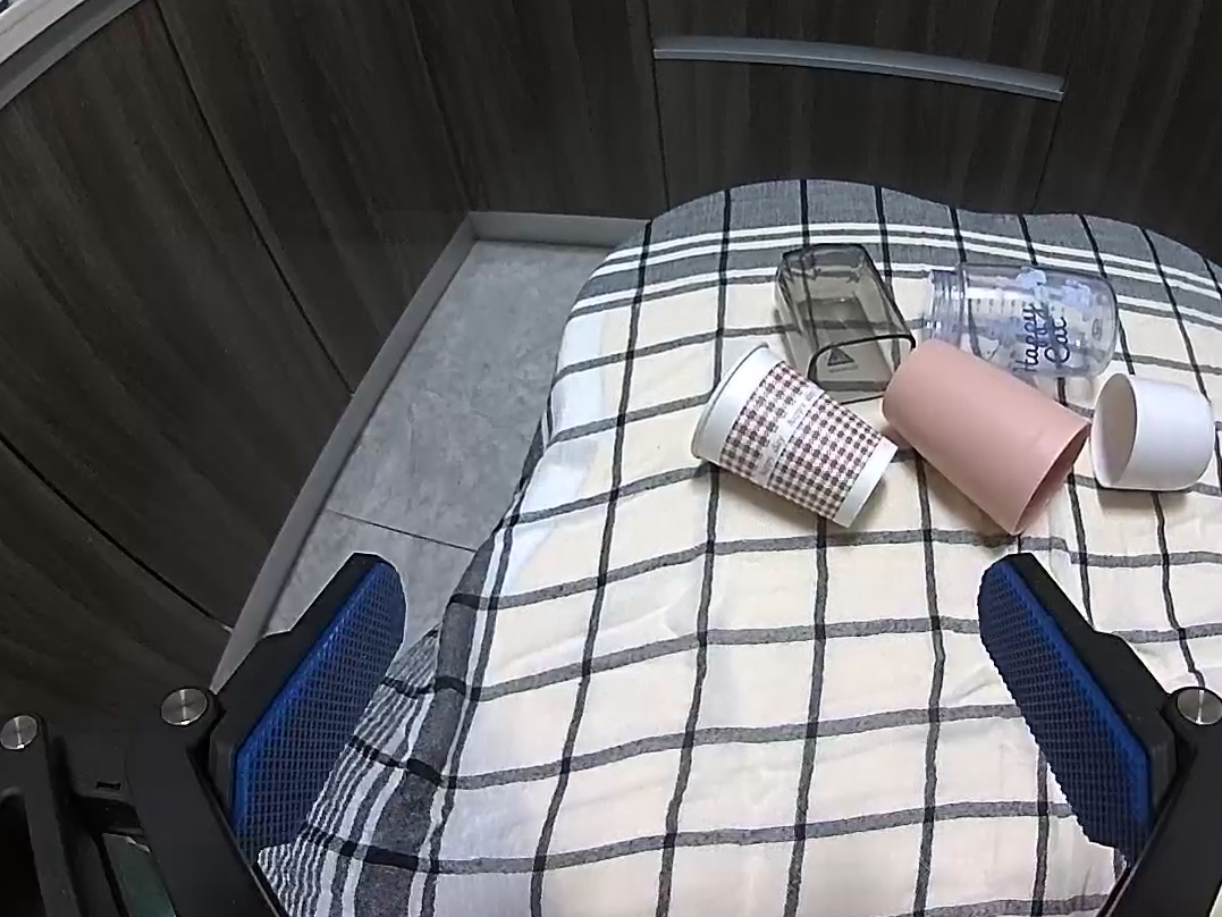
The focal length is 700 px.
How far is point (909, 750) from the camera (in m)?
0.282
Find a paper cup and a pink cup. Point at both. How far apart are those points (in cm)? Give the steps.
Paper cup: at (770, 429), depth ≈ 34.4 cm
Pink cup: at (979, 423), depth ≈ 33.6 cm
Difference in the image plane ≈ 10.9 cm
Depth difference = 34.4 - 33.6 = 0.8 cm
Total distance = sqrt(difference in the image plane^2 + depth difference^2) = sqrt(10.9^2 + 0.8^2) = 10.9 cm
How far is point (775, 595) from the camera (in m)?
0.343
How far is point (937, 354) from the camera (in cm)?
36.9
